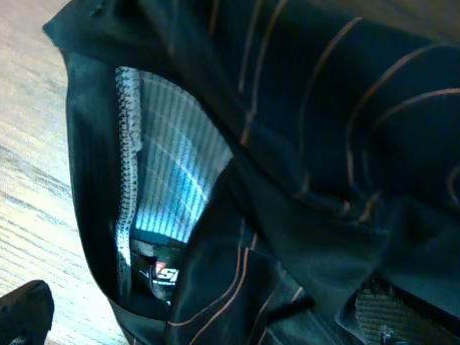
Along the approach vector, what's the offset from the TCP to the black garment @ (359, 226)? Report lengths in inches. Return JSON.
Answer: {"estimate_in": 0.5}
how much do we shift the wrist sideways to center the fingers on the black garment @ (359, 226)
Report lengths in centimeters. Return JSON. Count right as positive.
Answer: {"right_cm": 4.8}
